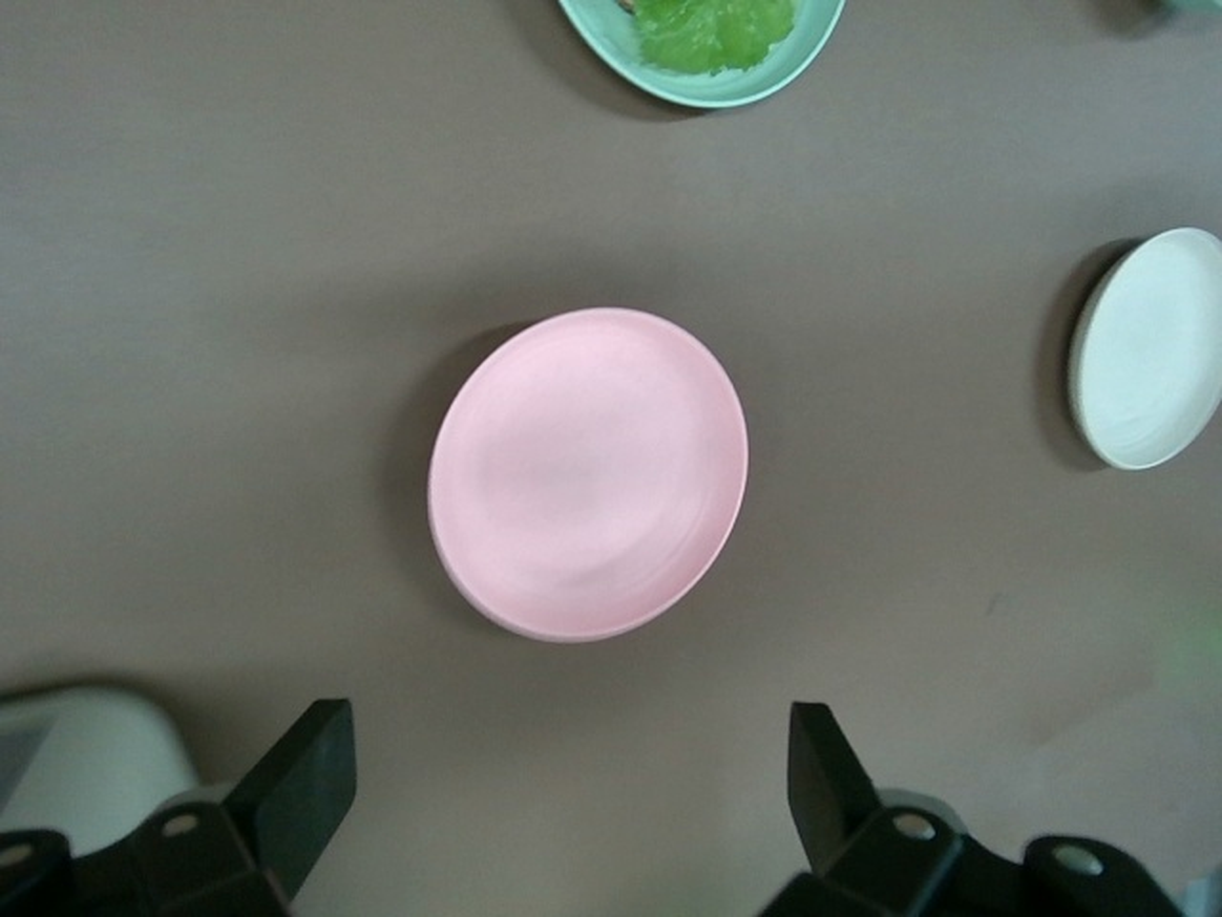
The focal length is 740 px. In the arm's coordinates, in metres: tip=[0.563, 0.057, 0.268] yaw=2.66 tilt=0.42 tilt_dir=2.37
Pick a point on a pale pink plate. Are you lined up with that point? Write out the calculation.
Pale pink plate: pixel (587, 476)
Going straight down, the gripper lands at: (401, 486)
Error right in the picture ≈ 0.109 m
Error up in the picture ≈ -0.004 m
Picture right, in the arm's axes = (cos(yaw), sin(yaw)) = (cos(2.66), sin(2.66)) = (-0.886, 0.463)
Picture up, in the arm's axes = (-sin(yaw), cos(yaw)) = (-0.463, -0.886)
Move = error right × picture right + error up × picture up = 0.109 × (-0.886, 0.463) + (-0.004) × (-0.463, -0.886) = (-0.095, 0.054) m
Target = tip + move = (0.563, 0.057) + (-0.095, 0.054) = (0.468, 0.111) m
Length of the move = √((-0.095)² + 0.054²) = 0.109 m
Lined up (within 0.02 m)? 0.109 ≥ 0.02, so no
